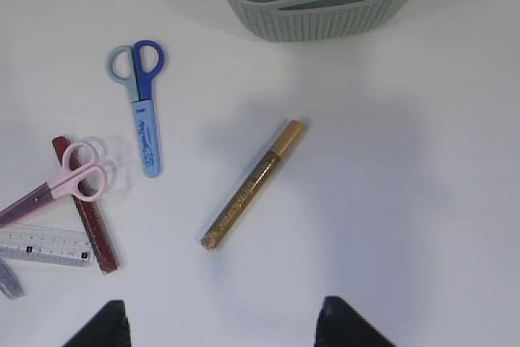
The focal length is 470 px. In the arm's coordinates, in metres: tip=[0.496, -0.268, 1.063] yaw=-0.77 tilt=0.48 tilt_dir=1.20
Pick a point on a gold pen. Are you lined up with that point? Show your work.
Gold pen: pixel (259, 175)
Where the gripper would land: (278, 247)
Gap right in the picture ≈ -0.015 m
Gap up in the picture ≈ 0.060 m
Picture right, in the arm's axes = (cos(yaw), sin(yaw)) = (cos(-0.77), sin(-0.77)) = (0.718, -0.696)
Picture up, in the arm's axes = (-sin(yaw), cos(yaw)) = (0.696, 0.718)
Move = gap right * picture right + gap up * picture up = -0.015 * (0.718, -0.696) + 0.060 * (0.696, 0.718) = (0.031, 0.054) m
Target = tip + move = (0.496, -0.268) + (0.031, 0.054) = (0.527, -0.214) m
Length of the move = sqrt(0.031^2 + 0.054^2) = 0.062 m
Lined up (within 0.02 m)? 0.062 >= 0.02, so no
